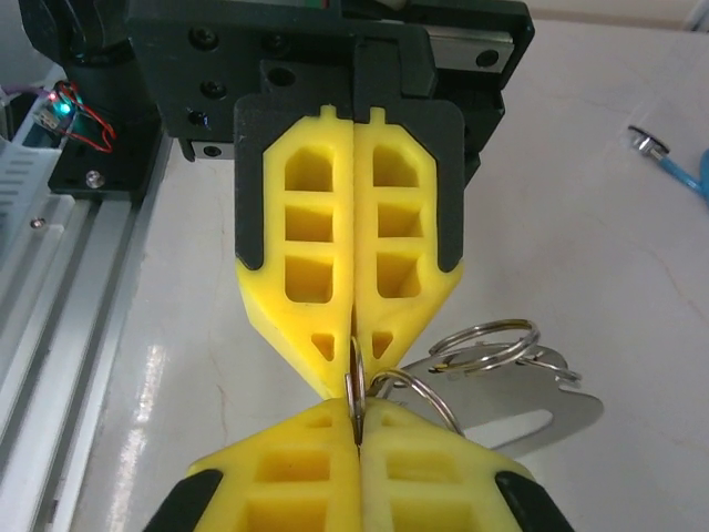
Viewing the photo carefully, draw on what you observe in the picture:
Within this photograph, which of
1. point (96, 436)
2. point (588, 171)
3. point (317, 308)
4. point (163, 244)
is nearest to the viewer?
point (317, 308)

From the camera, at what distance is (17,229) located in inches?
12.12

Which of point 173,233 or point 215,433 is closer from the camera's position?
point 215,433

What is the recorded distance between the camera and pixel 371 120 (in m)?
0.100

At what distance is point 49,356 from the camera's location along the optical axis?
0.857 ft

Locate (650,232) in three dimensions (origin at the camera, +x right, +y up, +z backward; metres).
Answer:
(0.261, 0.030, -0.376)

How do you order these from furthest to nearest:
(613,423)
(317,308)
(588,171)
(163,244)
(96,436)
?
(588,171) > (163,244) > (613,423) > (96,436) > (317,308)

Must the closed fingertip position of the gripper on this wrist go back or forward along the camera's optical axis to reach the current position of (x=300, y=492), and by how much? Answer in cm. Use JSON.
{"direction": "back", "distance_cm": 3.5}

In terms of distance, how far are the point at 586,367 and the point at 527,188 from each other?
170mm

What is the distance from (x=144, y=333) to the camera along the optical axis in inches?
10.83

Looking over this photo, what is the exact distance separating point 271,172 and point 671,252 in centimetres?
39.5

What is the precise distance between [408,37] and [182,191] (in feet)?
0.928

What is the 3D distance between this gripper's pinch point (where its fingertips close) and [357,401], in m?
0.010

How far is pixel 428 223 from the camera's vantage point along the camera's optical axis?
0.099 metres

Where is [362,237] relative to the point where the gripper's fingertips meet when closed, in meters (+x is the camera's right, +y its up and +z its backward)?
(0.001, 0.040, -0.002)

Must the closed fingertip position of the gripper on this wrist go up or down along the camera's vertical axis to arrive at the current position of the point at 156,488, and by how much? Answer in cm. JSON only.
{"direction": "down", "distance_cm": 8.3}

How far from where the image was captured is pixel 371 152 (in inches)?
3.87

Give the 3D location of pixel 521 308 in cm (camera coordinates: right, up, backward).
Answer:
(12.3, -3.1, -31.6)

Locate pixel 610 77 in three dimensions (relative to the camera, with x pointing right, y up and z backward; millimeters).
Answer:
(315, 230, -525)

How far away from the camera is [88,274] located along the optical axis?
296 mm

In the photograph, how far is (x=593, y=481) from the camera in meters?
0.252

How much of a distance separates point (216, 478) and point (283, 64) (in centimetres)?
9.0

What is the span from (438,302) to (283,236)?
3.8cm

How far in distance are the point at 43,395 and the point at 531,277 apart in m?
0.333

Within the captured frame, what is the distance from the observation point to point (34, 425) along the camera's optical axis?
238 mm

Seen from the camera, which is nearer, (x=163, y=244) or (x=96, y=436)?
(x=96, y=436)

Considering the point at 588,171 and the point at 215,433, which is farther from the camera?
the point at 588,171
